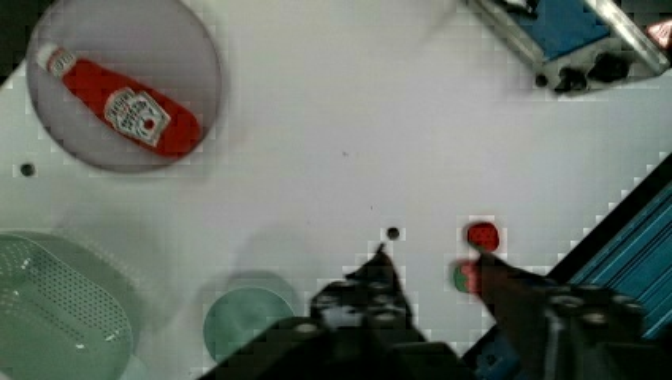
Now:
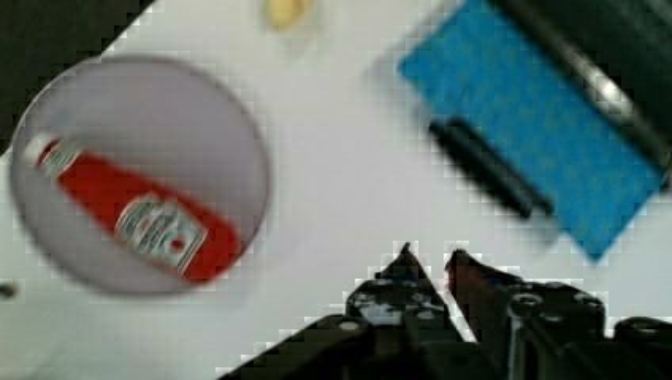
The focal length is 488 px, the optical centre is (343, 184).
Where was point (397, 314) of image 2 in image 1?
on the gripper
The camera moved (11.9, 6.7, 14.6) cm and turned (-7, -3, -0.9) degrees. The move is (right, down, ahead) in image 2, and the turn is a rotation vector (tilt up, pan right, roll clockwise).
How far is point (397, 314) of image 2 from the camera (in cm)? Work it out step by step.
Same point in image 1: it moves with the camera, so can't triangulate
Estimated depth: about 11.4 cm
